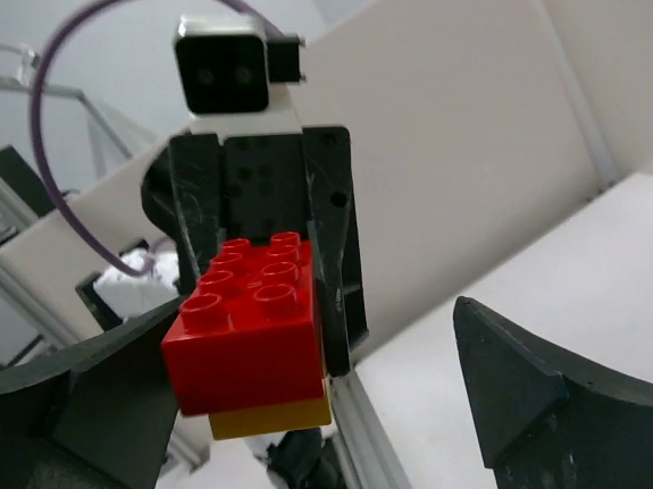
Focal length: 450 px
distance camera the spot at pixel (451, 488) Roughly 21.8 in from the viewpoint.
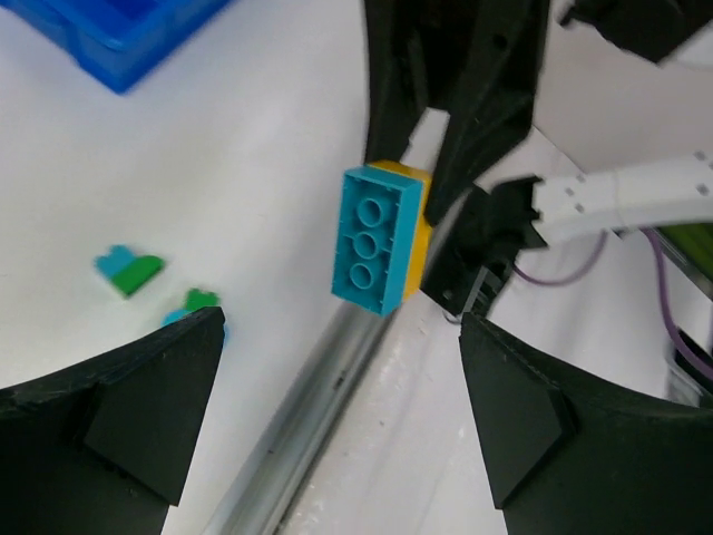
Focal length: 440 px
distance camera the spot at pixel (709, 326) Roughly 33.6 in from the viewpoint.
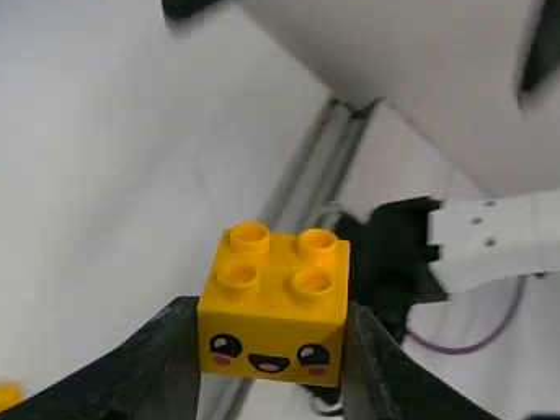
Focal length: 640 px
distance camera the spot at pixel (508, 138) Roughly 30.6 in from the viewpoint.
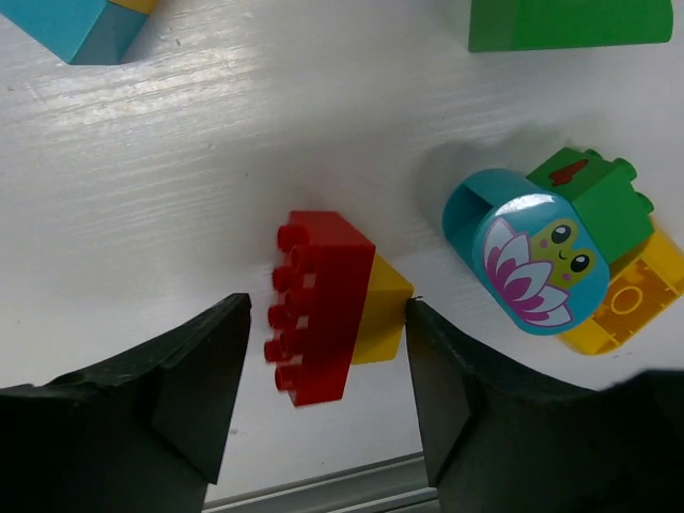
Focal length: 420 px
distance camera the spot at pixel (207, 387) Roughly 4.2 in from the viewpoint.
